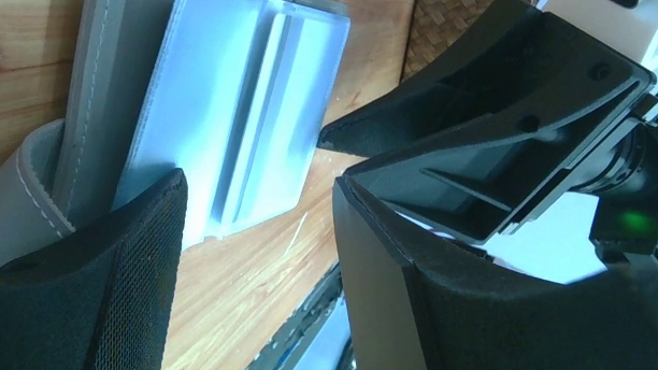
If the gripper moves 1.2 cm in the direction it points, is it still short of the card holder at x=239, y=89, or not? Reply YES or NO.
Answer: YES
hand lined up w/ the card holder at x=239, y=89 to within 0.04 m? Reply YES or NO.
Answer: YES
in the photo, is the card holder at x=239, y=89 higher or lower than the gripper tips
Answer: higher
